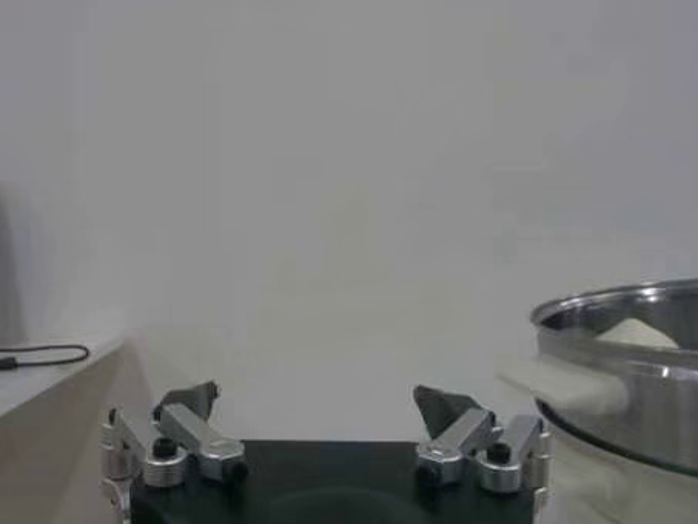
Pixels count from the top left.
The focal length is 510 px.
Input: Looking at this photo, is the surface at (544, 376) farther from the camera than the surface at (45, 164)?
Output: No
Input: What's the depth to the surface at (79, 147)?
Output: I'd estimate 0.678 m.
Input: What's the z-distance of the surface at (410, 31) from the camera?
Output: Estimated at 0.687 m.
Input: From where this photo was taken, how far away is the surface at (285, 373)?
Output: That's 0.703 m.
